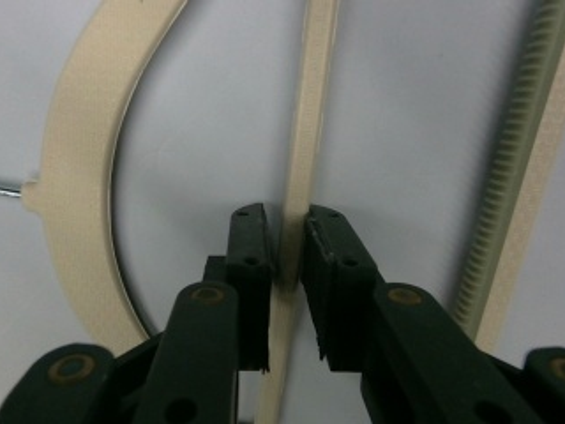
Q1. What depth would a depth sensor at the camera report for the ridged bar at (x=525, y=159)?
[1] 4.0 in
[2] 2.7 in
[3] 5.7 in
[4] 1.9 in
A1. 1

Q2. What's the depth of point (x=498, y=87) in this frame?
[1] 3.8 in
[2] 1.8 in
A2. 1

Q3. Q: distance between the ridged bar at (x=525, y=159) and point (x=498, y=87)?
A3. 0.8 in

Q4. Does point (x=140, y=186) fall at a range of less than 5 in from the camera?
[1] Yes
[2] No
A4. 1

Q5. Straight-line distance, point (x=553, y=294) to point (x=562, y=82)?
[1] 4.6 in
[2] 2.3 in
A5. 2

Q6. If I'm looking through this camera, how far away is point (x=562, y=82)?
[1] 3.8 in
[2] 2.5 in
A6. 1

Q7. Let me know the depth of point (x=486, y=87).
[1] 2.2 in
[2] 3.8 in
[3] 0.8 in
[4] 1.3 in
A7. 2

